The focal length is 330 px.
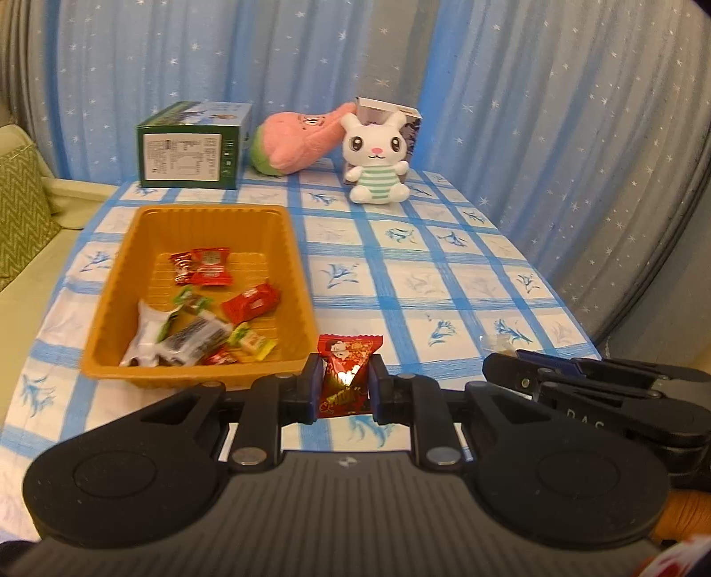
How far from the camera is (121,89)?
77.8 centimetres

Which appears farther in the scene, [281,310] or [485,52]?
[485,52]

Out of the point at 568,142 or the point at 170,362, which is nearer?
the point at 170,362

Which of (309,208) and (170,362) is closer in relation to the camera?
(170,362)

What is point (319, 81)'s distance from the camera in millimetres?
807

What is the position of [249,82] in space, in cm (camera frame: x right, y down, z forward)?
(-27.5, -56.7, 79.6)

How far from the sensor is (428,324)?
1.396 feet

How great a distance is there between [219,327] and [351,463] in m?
0.298

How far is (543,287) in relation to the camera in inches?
21.81

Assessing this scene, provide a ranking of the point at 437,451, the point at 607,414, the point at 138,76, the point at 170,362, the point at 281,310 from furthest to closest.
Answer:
the point at 138,76, the point at 281,310, the point at 170,362, the point at 607,414, the point at 437,451

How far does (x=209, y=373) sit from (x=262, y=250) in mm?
253

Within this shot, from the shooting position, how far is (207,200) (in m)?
0.549

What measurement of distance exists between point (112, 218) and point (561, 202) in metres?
1.241

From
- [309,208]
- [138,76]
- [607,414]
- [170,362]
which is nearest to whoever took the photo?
[607,414]

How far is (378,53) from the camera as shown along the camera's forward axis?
67.7cm

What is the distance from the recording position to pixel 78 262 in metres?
0.358

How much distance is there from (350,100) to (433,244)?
1.633ft

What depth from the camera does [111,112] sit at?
0.828 meters

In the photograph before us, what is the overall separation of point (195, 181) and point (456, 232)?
0.519 metres

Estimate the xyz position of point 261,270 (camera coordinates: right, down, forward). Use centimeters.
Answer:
(-11.5, -1.5, 44.0)

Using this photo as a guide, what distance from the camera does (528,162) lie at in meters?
0.829

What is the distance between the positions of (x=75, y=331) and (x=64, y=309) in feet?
0.152

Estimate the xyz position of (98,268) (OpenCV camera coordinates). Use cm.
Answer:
(-34.5, -1.8, 36.8)
